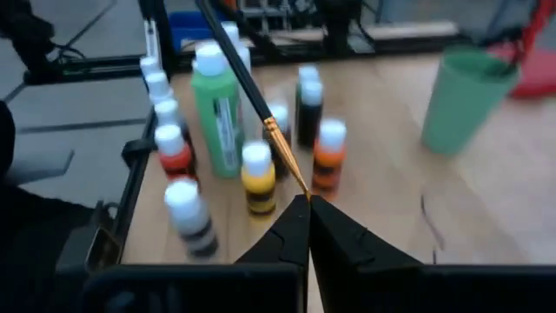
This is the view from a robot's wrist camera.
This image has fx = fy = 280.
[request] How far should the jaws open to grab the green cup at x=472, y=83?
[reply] 7.9 centimetres
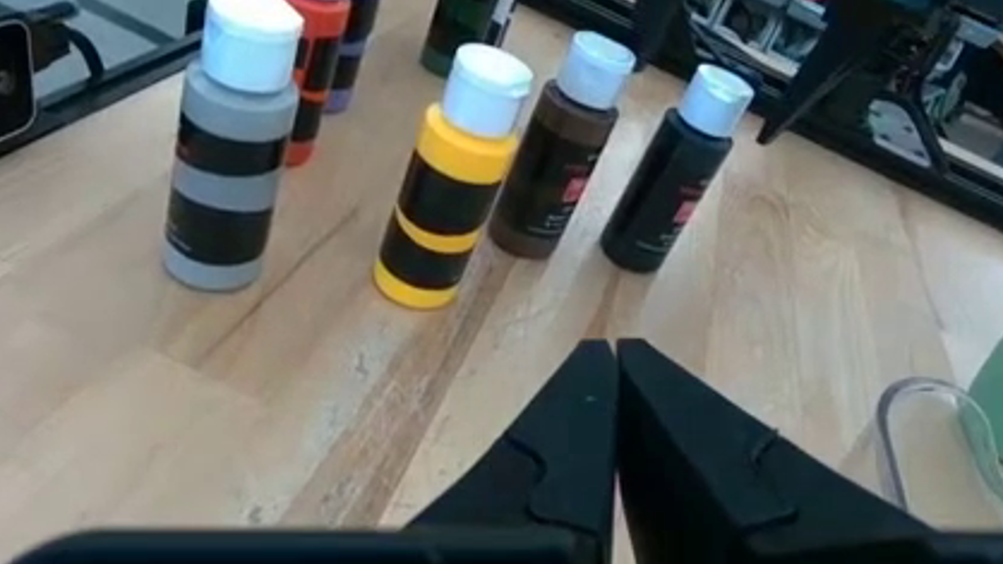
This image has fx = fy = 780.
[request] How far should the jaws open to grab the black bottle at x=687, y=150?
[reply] 3.1 centimetres
